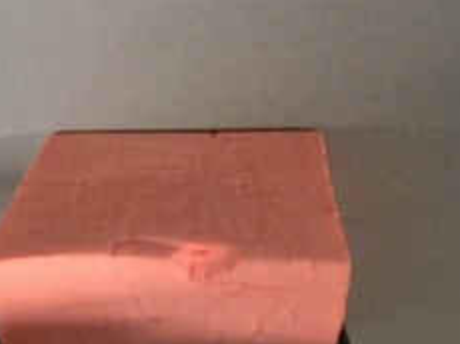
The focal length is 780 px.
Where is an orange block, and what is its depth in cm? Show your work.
Pixel: (165, 273)
Edges: (1, 341), (337, 337)
Span in pixels = sqrt((337 - 1)**2 + (341 - 337)**2) = 336 px
Actual span ~ 5.6 cm
Distance = focal length * actual span / span in pixels = 780 * 5.6 / 336 = 13.0 cm
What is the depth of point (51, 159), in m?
0.163
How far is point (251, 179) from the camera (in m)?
0.152
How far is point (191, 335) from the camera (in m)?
0.127
